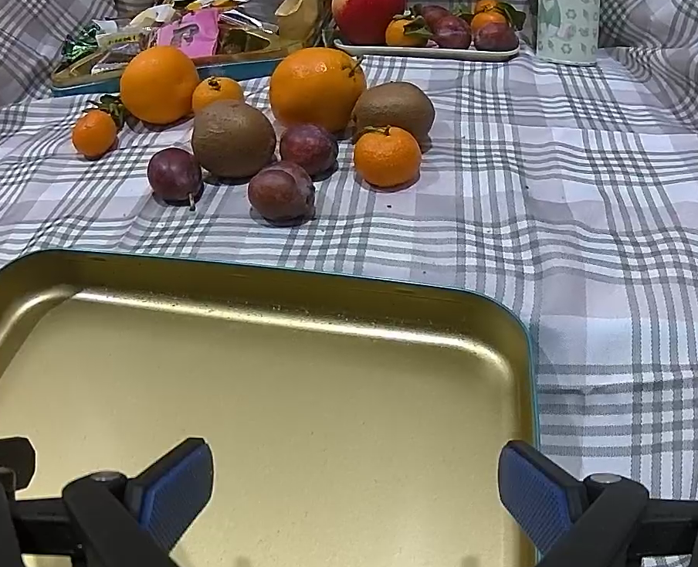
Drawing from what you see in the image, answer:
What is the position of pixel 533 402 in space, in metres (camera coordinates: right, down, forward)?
(0.084, 0.054, 0.248)

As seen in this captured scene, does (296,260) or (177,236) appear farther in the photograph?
(177,236)

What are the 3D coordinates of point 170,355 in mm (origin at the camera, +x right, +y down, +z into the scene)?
(-97, 38, 301)

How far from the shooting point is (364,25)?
544 millimetres

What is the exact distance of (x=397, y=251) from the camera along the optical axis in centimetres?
32.4

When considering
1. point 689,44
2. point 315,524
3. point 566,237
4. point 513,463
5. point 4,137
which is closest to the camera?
point 513,463

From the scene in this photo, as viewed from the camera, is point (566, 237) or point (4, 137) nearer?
point (566, 237)

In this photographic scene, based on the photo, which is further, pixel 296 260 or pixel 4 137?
pixel 4 137

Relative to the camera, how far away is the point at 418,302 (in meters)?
0.295

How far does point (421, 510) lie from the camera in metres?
0.236

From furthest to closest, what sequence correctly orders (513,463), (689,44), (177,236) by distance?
(689,44), (177,236), (513,463)

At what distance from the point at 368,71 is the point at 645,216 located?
297mm

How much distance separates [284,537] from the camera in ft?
0.752

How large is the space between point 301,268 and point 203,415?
9.6 centimetres

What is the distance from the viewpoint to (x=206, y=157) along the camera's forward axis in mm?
379

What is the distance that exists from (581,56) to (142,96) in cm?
41.3

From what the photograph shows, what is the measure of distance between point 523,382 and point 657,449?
0.253 feet

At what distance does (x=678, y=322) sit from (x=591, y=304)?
5.0 centimetres

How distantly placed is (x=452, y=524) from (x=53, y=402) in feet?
0.707

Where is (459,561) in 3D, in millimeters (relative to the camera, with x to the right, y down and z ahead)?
(46, 116, 218)

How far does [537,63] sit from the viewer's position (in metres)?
0.513

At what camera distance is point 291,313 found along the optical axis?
12.37 inches

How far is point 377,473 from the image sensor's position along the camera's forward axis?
0.818ft
